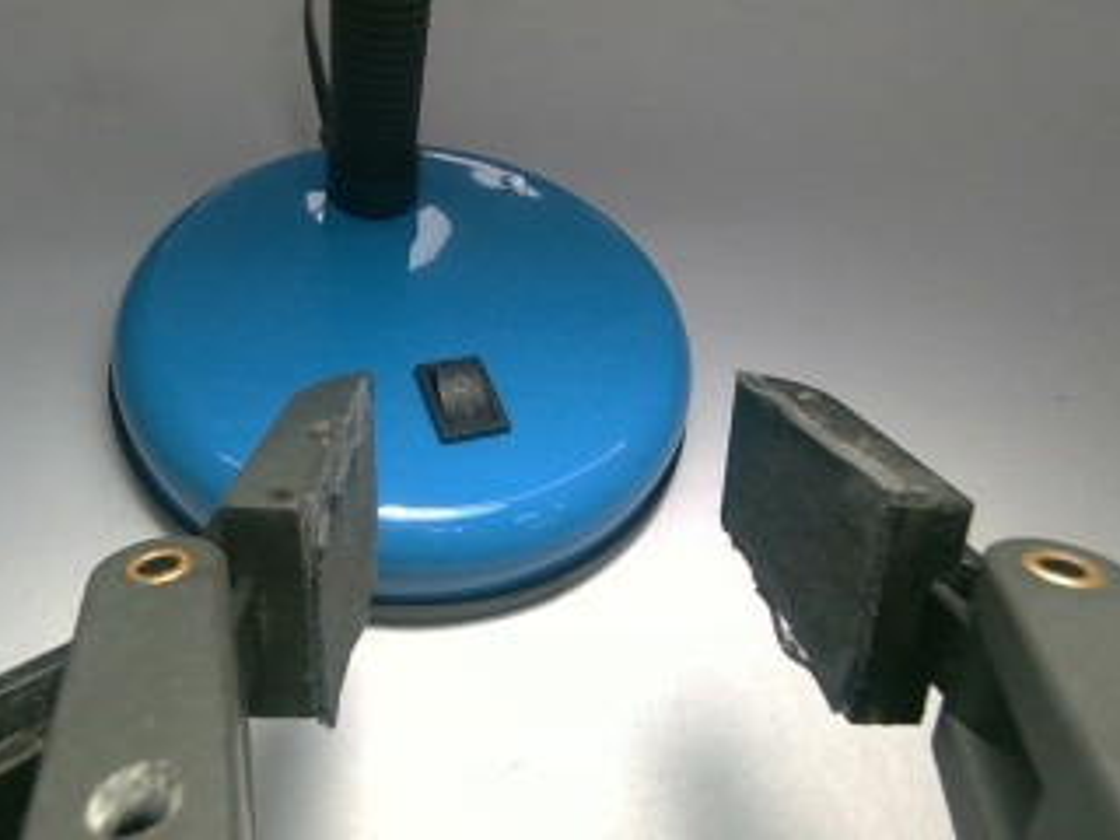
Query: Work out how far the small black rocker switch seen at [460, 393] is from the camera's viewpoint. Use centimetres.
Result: 16.3cm
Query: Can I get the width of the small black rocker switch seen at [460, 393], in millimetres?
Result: 14mm
